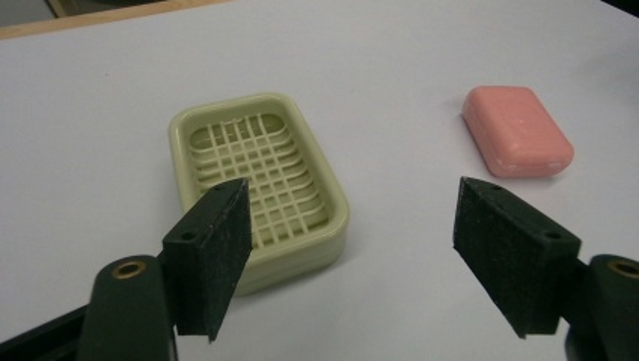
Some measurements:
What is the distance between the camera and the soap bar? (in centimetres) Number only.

23.0

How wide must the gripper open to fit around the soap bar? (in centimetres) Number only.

5.7

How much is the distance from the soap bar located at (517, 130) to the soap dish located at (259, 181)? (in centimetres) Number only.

18.3

